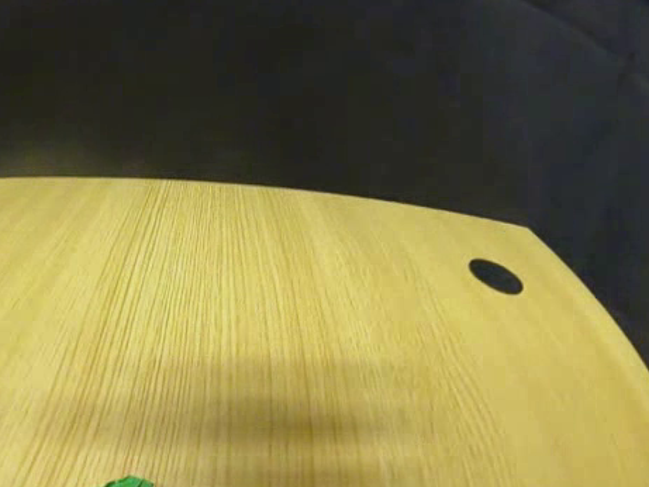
For the wooden desktop at <255, 338> versus the spot at pixel <96, 149>, closer to the camera is the wooden desktop at <255, 338>.
The spot at pixel <166, 334> is at a depth of 23 cm.
The spot at pixel <40, 209> lies at roughly 33 cm from the camera.
Comparing the spot at pixel <14, 313> and the spot at pixel <292, 121>, the smaller distance from the camera belongs to the spot at pixel <14, 313>.
The camera sees the spot at pixel <386, 218> at a depth of 44 cm.
A straight line from the spot at pixel <292, 121> to the wooden desktop at <255, 338> would be 24 cm long.
The image puts the spot at pixel <133, 258> at a depth of 29 cm.
